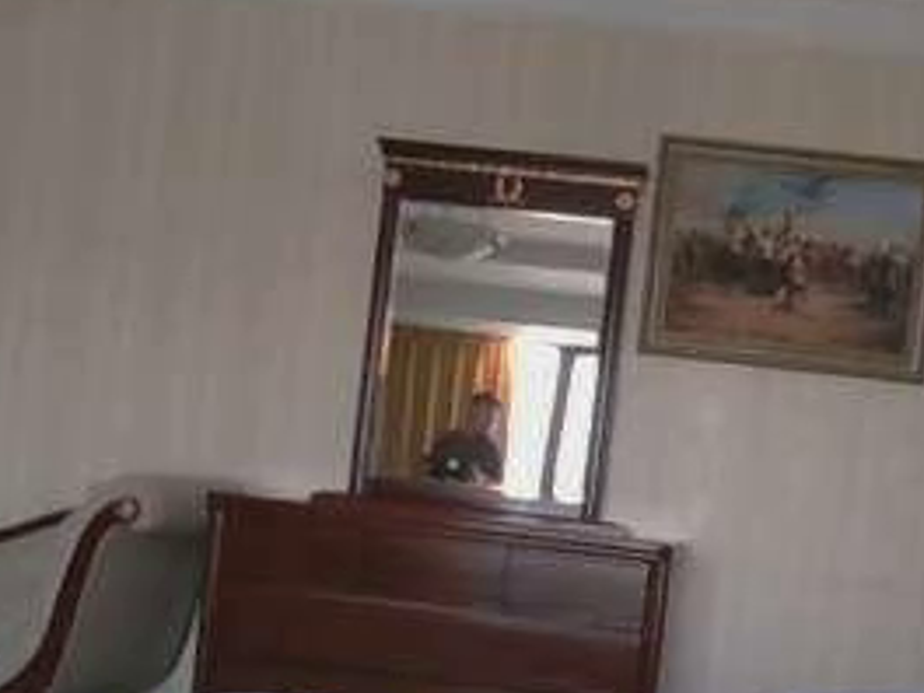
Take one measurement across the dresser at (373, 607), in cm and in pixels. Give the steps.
Actual size ≈ 110.1 cm
Endpoints: (204, 587), (659, 642)
Apparent size = √((659 - 204)² + (642 - 587)²) = 458 px
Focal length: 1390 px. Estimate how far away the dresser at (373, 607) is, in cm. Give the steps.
Depth = focal length × actual size / apparent size = 1390 × 110.1 / 458 = 334.1 cm
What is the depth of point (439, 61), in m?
3.723
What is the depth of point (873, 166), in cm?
366.8
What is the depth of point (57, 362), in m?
3.772
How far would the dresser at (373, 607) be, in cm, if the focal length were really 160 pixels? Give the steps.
Depth = focal length × actual size / apparent size = 160 × 110.1 / 458 = 38.5 cm
